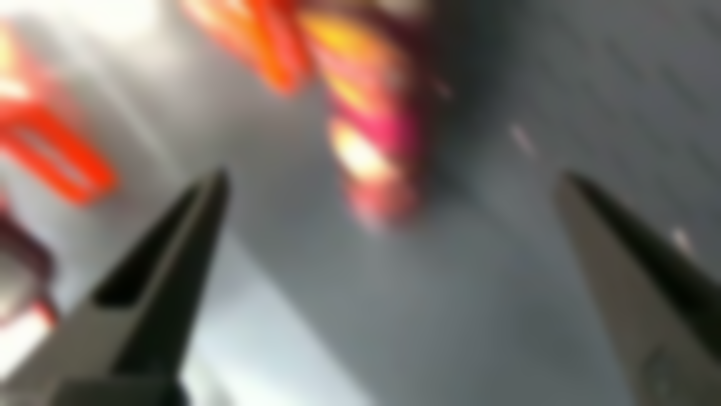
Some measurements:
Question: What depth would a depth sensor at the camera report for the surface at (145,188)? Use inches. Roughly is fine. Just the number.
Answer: 14

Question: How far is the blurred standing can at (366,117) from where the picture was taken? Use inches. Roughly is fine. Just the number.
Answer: 10

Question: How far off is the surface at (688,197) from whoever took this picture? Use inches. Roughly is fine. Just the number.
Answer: 9

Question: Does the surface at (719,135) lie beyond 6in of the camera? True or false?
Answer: true

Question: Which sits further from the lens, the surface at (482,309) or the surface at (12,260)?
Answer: surface at (482,309)

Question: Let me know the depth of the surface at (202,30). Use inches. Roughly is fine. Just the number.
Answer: 18

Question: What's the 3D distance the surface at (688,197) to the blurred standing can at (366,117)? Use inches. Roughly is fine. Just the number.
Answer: 7

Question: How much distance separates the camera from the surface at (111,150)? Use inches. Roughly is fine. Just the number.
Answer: 15

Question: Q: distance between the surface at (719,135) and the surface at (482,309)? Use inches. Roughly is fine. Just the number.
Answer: 7

